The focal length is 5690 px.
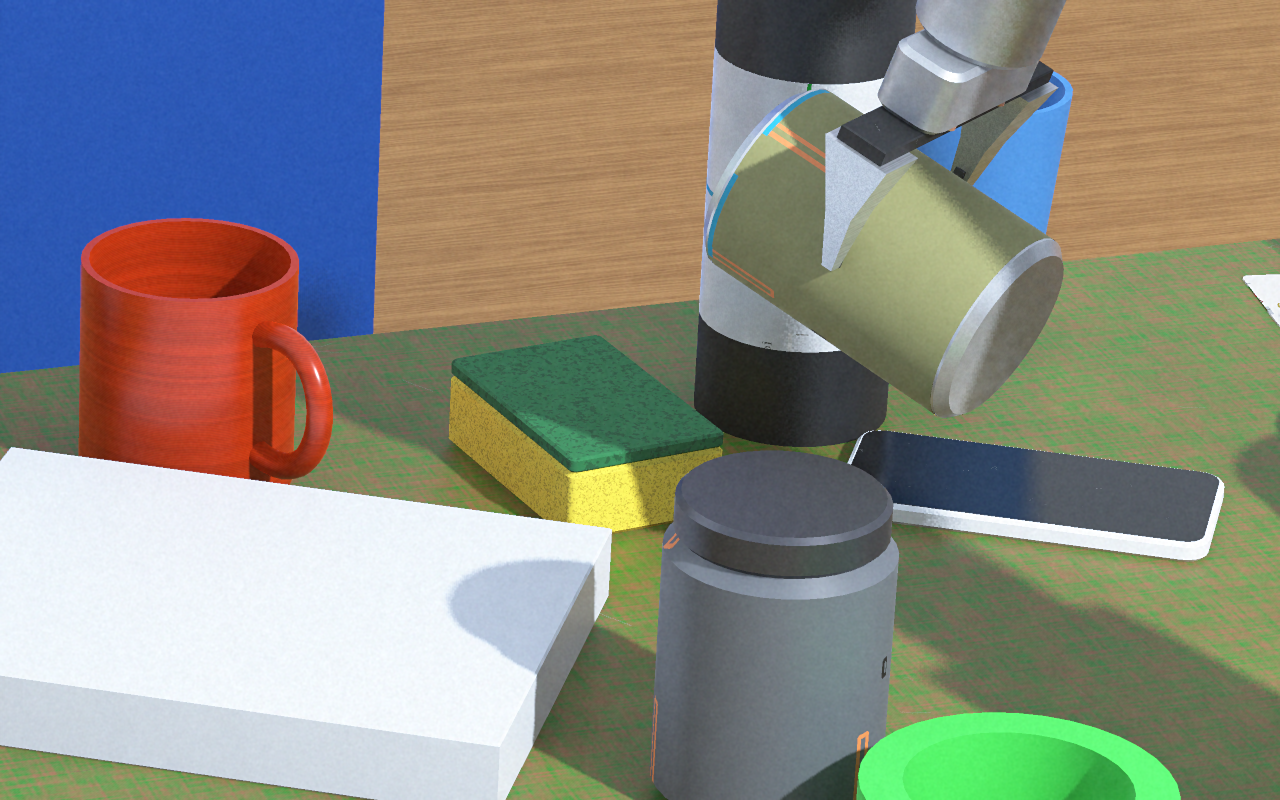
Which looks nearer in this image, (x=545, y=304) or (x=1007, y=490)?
(x=1007, y=490)

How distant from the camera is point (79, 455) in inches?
84.36

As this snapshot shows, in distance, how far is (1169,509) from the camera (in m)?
2.15

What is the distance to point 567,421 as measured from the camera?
2.13 metres

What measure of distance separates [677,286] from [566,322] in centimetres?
165.1

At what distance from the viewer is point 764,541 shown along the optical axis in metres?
1.86

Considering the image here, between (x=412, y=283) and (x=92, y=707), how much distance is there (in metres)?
2.01

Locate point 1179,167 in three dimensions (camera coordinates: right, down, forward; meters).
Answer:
(0.399, -0.172, 4.209)

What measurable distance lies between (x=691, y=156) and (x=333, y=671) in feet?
7.40

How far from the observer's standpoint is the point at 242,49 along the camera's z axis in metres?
3.53

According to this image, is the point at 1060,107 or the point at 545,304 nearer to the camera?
the point at 1060,107

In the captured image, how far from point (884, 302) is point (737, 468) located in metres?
0.10

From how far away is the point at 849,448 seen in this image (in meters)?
2.20

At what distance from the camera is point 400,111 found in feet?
13.89

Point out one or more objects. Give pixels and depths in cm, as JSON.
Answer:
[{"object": "can", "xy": [905, 274], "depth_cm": 197.1}, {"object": "phone", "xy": [1043, 495], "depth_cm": 215.3}]

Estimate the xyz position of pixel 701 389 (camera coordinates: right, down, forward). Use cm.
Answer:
(2.4, -0.4, 222.0)

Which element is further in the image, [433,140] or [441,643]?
[433,140]

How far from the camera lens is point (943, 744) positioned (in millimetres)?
1877
